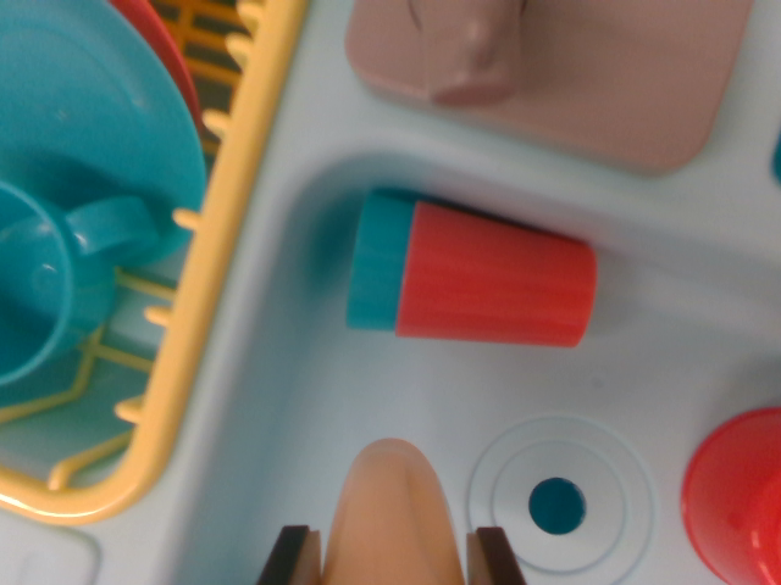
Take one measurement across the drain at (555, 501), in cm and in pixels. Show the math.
True span: about 5.7 cm
Opposite edges: (469, 501), (652, 501)
Span in pixels = 652 - 469 = 183 px
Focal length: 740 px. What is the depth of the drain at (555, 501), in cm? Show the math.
Distance = focal length * true span / span in pixels = 740 * 5.7 / 183 = 23.0 cm
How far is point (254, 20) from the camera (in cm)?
18.3
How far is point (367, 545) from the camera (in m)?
0.14
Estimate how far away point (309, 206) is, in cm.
19.8
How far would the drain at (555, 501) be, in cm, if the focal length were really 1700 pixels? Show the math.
Distance = focal length * true span / span in pixels = 1700 * 5.7 / 183 = 53.0 cm
